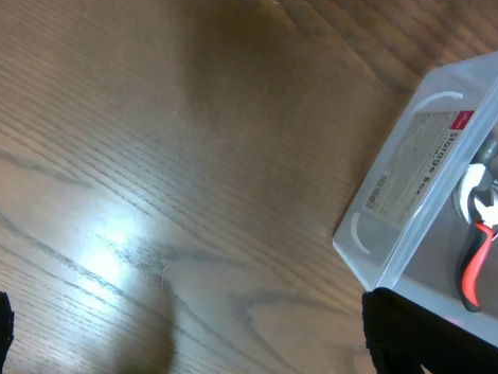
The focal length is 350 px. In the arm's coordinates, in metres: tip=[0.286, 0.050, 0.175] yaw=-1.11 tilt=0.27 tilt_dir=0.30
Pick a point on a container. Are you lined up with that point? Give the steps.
Container: pixel (403, 230)
Where the gripper would land: (188, 183)
Gap right in the image ≈ 0.121 m
Gap up in the image ≈ -0.011 m
Image right, in the arm's axes = (cos(yaw), sin(yaw)) = (cos(-1.11), sin(-1.11)) = (0.445, -0.896)
Image up, in the arm's axes = (-sin(yaw), cos(yaw)) = (0.896, 0.445)
Move = gap right × image right + gap up × image up = 0.121 × (0.445, -0.896) + (-0.011) × (0.896, 0.445) = (0.044, -0.113) m
New position = tip + move = (0.286, 0.050) + (0.044, -0.113) = (0.330, -0.063) m
Length of the move = √(0.044² + (-0.113)²) = 0.121 m
Lined up (within 0.02 m)? 0.121 ≥ 0.02, so no
